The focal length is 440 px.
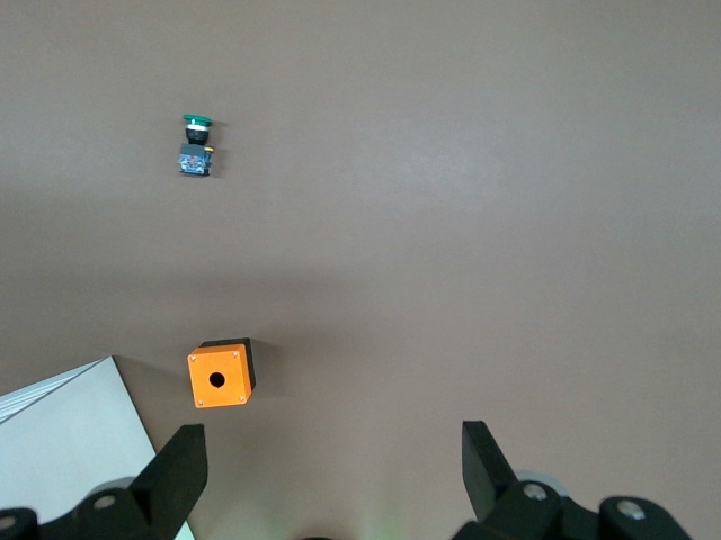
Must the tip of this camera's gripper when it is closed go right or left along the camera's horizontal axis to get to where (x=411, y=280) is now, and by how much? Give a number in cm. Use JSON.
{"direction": "right", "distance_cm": 8.3}

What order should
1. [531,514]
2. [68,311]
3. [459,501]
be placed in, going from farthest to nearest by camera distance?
[459,501], [68,311], [531,514]

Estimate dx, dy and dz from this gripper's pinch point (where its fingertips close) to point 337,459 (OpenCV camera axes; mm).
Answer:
(-30, 239, 526)

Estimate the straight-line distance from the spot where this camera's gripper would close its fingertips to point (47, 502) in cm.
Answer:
47.8

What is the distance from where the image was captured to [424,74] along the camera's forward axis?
607 millimetres

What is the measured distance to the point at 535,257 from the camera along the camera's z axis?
0.645m

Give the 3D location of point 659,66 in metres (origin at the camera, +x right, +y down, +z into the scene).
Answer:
(0.417, -0.288, 0.607)

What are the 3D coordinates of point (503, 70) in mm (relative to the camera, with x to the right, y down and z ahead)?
(196, -283, 606)

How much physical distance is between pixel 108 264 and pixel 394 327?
1.428 ft

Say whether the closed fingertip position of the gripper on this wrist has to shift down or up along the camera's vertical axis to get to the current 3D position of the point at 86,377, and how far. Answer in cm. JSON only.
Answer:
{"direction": "down", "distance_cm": 8.3}

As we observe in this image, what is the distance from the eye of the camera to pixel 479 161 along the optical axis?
624 millimetres

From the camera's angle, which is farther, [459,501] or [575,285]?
[459,501]

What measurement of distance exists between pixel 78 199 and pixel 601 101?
763 mm

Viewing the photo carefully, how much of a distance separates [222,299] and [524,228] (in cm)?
45.9

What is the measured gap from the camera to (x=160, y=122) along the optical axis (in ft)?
2.010

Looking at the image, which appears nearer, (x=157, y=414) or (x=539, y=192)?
(x=539, y=192)

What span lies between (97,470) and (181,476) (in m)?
0.532

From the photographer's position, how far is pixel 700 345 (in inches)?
26.21

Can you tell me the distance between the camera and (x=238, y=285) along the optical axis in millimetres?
648

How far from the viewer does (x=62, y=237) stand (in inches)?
24.97

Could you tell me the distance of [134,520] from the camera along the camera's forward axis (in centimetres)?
9.6

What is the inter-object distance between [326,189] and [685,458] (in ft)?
2.330

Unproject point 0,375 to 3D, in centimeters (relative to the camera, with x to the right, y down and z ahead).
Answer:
(-55.3, 15.8, 65.9)

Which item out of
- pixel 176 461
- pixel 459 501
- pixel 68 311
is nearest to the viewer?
pixel 176 461

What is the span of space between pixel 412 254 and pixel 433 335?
12.8 centimetres

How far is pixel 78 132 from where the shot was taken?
0.614m

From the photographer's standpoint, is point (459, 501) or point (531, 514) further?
point (459, 501)
